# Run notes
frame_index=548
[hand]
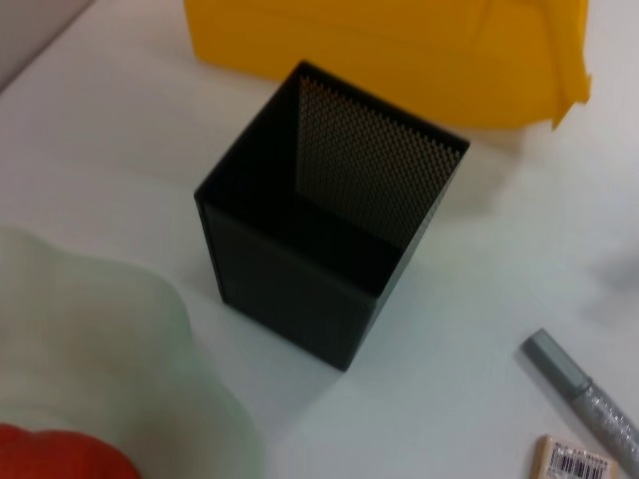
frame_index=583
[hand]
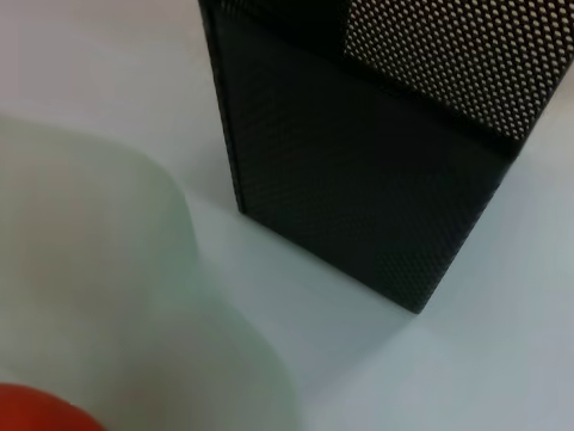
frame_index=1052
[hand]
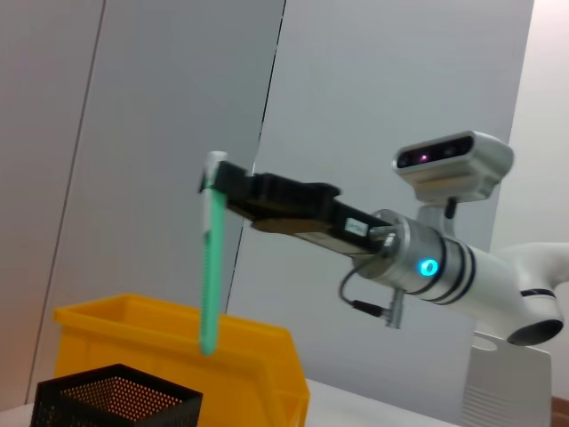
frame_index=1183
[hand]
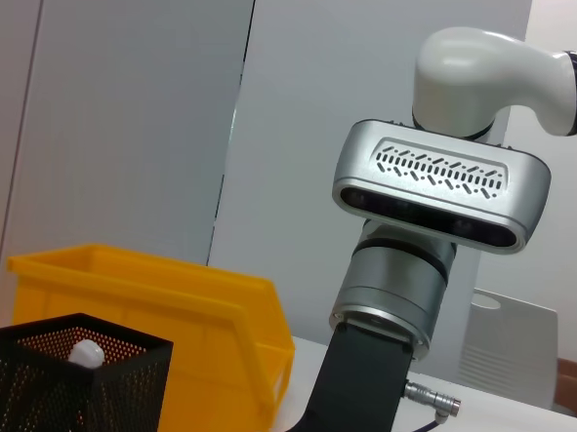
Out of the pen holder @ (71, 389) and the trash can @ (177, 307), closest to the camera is the pen holder.
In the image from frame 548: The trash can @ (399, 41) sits 30.8 centimetres from the camera.
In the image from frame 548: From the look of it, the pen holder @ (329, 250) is 31.6 centimetres from the camera.
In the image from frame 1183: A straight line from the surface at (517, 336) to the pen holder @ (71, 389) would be 157.2 centimetres long.
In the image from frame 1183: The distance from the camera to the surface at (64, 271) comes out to 44.8 centimetres.
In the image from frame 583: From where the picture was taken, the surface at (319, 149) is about 17.4 centimetres away.
